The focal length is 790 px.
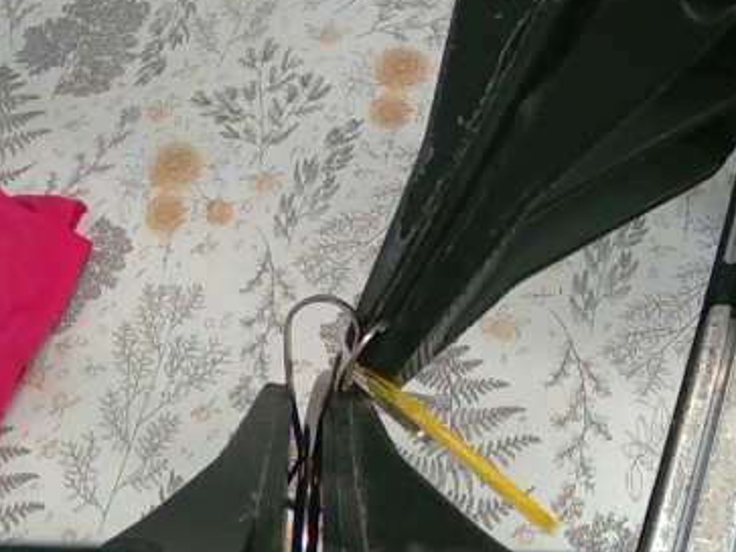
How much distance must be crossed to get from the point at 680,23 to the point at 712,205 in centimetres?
46.5

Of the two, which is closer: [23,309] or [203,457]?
[203,457]

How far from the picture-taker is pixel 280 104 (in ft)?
1.93

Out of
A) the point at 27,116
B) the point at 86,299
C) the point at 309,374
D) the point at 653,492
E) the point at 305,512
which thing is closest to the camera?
the point at 305,512

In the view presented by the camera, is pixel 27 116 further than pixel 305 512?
Yes

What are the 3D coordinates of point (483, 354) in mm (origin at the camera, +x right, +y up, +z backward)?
(70, -48, -489)

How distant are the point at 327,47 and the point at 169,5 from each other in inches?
5.65

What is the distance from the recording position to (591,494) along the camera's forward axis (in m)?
0.45

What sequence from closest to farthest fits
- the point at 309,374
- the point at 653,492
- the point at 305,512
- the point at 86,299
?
the point at 305,512
the point at 653,492
the point at 309,374
the point at 86,299

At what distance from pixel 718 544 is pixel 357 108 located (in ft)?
1.20

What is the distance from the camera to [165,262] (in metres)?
0.53

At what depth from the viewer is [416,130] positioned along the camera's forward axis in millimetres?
568

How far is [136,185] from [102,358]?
13.3 cm

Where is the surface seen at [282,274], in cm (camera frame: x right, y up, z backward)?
(-5.7, 0.0, -52.3)

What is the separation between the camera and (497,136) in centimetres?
11.4

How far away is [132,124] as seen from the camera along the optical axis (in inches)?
23.28

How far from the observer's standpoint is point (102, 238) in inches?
21.53

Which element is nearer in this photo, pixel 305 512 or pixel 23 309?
pixel 305 512

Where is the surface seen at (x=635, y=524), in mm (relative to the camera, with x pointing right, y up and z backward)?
(148, -137, -437)

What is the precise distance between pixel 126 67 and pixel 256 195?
16.8 centimetres

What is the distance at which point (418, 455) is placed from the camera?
46.3 centimetres

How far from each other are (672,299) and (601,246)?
0.05 meters

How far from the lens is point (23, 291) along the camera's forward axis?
20.19 inches
